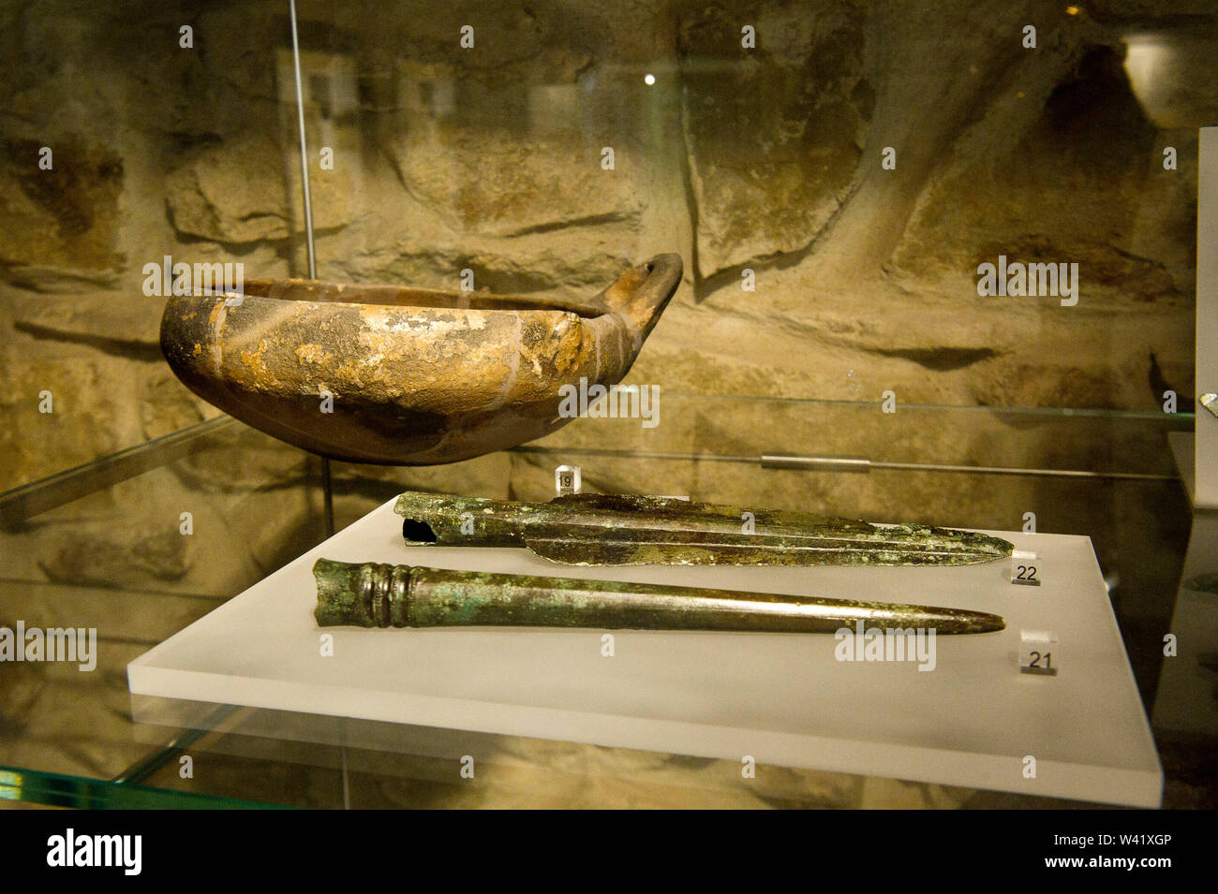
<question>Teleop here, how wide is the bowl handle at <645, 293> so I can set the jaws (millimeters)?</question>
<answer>25</answer>
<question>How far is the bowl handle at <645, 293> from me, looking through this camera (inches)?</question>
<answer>28.3</answer>
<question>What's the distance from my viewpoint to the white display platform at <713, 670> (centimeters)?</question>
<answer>58.7</answer>
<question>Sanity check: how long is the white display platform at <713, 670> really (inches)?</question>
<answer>14.9</answer>
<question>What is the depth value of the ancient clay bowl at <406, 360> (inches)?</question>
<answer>23.4</answer>
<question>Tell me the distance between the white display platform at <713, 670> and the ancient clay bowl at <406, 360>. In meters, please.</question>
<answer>0.169</answer>
